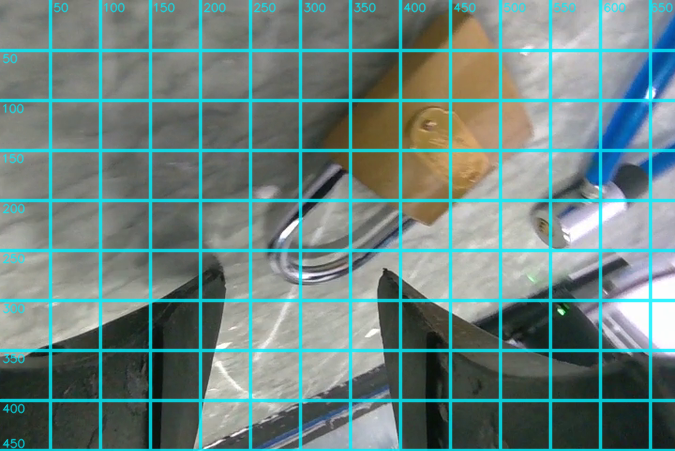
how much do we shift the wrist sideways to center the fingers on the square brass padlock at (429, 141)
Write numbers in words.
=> Right: four centimetres
